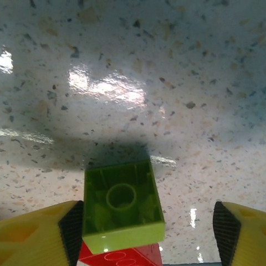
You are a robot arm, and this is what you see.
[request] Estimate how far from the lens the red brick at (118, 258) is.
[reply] 5.1 inches.
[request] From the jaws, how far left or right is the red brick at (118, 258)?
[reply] 0.7 inches to the left.
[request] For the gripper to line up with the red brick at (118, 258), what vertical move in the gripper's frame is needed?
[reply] 2.1 inches down.
